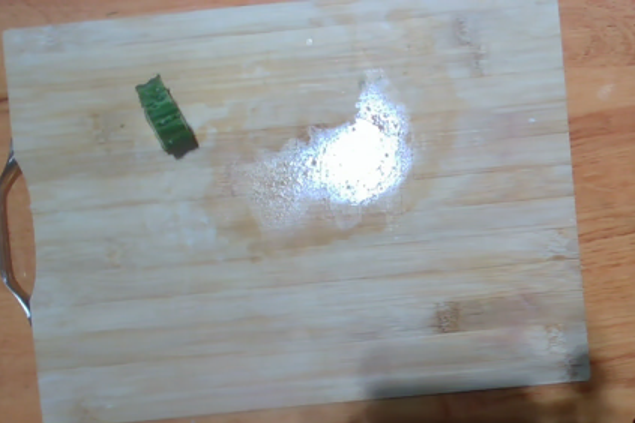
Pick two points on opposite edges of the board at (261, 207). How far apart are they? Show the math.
True size ~ 32.4 cm
Opposite edges: (34, 228), (571, 179)
Size in the image = sqrt((571 - 34)**2 + (228 - 179)**2) = 539 px
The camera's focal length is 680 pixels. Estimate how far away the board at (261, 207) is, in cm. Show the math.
Depth = focal length * true size / size in the image = 680 * 32.4 / 539 = 40.9 cm
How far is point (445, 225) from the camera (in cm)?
41.0
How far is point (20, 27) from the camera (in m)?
0.417
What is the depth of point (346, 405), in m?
0.424
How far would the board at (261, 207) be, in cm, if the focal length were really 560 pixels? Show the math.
Depth = focal length * true size / size in the image = 560 * 32.4 / 539 = 33.7 cm
